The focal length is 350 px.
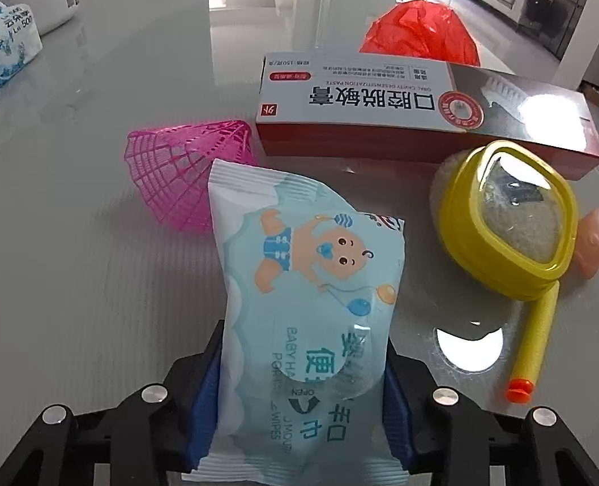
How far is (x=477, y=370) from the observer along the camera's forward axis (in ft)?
0.438

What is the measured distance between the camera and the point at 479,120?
0.155m

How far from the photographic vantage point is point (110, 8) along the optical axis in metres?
0.396

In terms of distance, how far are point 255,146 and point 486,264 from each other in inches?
5.63

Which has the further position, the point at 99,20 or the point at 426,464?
the point at 99,20

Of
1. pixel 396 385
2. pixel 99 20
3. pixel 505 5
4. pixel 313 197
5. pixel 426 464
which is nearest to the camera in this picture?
pixel 426 464

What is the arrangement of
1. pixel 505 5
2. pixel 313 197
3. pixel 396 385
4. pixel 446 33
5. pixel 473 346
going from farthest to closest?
pixel 505 5, pixel 446 33, pixel 473 346, pixel 313 197, pixel 396 385

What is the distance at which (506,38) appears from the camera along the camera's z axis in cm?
276.6

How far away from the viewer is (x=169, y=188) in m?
0.154

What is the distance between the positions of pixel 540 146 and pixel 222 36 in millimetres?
306

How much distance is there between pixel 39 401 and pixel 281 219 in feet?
0.435

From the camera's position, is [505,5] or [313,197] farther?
[505,5]

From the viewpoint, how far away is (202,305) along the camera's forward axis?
144 mm

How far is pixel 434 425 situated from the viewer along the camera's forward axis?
2.74 inches

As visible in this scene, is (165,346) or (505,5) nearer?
(165,346)

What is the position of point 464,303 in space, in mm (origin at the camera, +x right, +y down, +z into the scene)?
(79, 29, 152)

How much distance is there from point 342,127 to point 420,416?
13.2 centimetres

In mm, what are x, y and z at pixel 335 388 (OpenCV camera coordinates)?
(10, 40, 90)

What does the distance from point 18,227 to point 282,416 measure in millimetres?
185

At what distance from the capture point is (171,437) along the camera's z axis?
2.59 inches

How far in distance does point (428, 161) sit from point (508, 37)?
161.06 inches

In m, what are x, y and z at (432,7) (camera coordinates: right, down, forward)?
(0.090, -0.159, 0.182)

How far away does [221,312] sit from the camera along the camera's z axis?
14.3 centimetres
